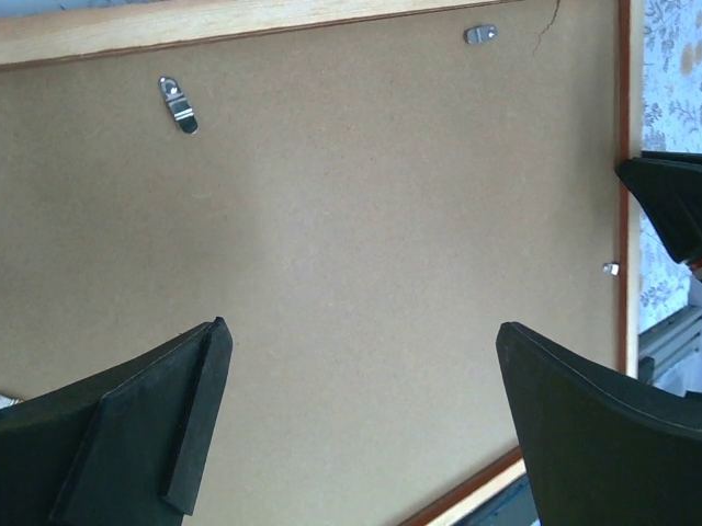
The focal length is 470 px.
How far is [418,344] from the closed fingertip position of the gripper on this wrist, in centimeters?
17.8

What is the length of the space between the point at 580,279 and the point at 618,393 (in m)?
0.32

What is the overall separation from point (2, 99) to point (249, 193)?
0.10 meters

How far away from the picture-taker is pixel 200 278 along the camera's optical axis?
9.32 inches

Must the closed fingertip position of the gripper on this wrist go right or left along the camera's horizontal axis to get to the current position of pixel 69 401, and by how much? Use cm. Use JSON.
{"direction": "left", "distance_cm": 5.3}

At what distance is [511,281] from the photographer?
1.141 feet

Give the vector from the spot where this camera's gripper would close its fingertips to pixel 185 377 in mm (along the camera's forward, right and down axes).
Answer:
(-34, -44, 7)

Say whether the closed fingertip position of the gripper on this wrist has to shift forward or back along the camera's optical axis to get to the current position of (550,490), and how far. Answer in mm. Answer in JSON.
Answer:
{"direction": "back", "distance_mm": 44}

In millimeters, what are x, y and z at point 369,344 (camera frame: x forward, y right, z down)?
(298, 12, 52)

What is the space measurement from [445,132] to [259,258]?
0.450 ft

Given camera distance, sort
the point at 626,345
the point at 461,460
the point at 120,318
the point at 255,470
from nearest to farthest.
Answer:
the point at 120,318
the point at 255,470
the point at 461,460
the point at 626,345

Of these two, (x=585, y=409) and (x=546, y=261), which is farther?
(x=546, y=261)

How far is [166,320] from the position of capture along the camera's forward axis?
233 mm

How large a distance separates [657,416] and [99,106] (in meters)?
0.21

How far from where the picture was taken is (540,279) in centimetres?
36.0

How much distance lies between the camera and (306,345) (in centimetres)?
27.7

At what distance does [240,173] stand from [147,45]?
6.5 cm

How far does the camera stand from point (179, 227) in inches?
8.83

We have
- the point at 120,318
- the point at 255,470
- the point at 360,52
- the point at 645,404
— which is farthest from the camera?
the point at 255,470

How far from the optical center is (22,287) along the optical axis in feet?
0.66

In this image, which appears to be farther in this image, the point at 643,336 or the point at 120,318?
the point at 643,336

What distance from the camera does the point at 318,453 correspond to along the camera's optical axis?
29.9 cm

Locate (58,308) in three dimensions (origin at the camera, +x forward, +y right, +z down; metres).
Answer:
(0.210, -0.128, 0.020)

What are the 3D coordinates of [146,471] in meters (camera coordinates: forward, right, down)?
(0.095, -0.041, 0.042)

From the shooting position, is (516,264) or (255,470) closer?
(255,470)

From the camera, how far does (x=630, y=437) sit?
0.237 ft

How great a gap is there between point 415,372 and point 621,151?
0.22 m
